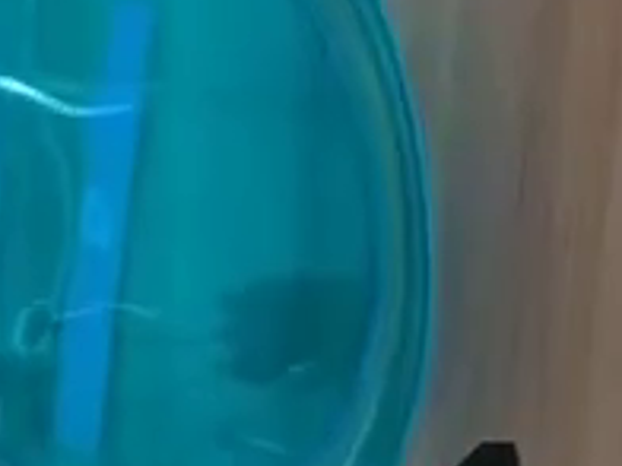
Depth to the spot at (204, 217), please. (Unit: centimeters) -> The camera is 17.1 cm from the spot at (204, 217).
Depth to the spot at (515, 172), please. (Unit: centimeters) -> The camera is 13.5 cm from the spot at (515, 172).
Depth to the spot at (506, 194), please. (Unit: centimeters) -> The camera is 13.6 cm from the spot at (506, 194).
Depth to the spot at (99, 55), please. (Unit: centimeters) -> The camera is 18.0 cm from the spot at (99, 55).
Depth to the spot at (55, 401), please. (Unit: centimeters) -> The camera is 19.8 cm from the spot at (55, 401).
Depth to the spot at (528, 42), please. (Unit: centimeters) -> The camera is 13.2 cm from the spot at (528, 42).
